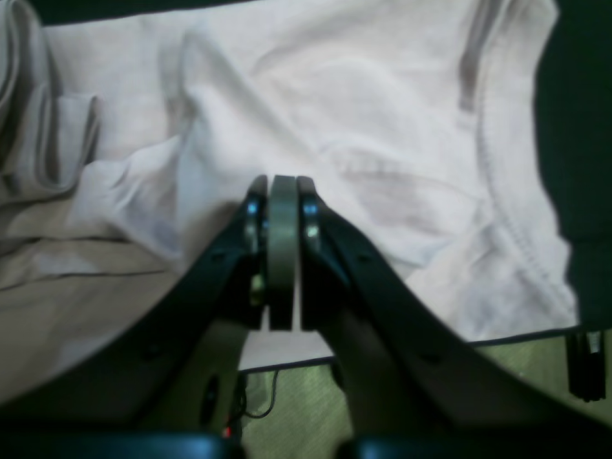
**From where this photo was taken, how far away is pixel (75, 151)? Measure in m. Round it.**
0.17 m

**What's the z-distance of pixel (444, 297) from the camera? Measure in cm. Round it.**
20 cm

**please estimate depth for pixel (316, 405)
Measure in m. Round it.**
1.03 m

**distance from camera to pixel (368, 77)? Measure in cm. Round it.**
19 cm

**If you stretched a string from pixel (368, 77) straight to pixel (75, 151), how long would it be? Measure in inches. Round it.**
6 in

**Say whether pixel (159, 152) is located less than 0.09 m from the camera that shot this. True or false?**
false

